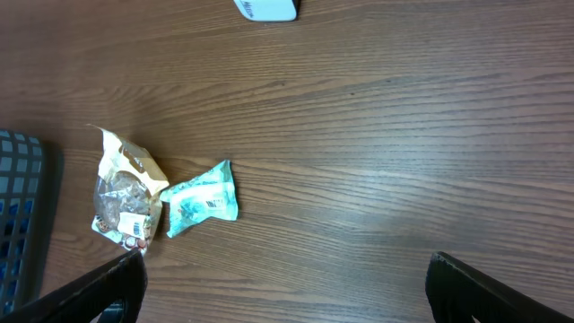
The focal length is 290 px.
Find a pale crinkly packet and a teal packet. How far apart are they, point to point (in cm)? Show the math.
Pale crinkly packet: at (132, 179), depth ≈ 44.2 cm
Teal packet: at (200, 198), depth ≈ 40.9 cm
Gap across the image ≈ 11.7 cm
Depth gap = 44.2 − 40.9 = 3.3 cm
Straight-line distance = √(gap across the image² + depth gap²) = √(11.7² + 3.3²) = 12.2 cm
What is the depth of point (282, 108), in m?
0.416
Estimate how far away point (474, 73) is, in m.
0.333
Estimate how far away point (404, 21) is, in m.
0.368
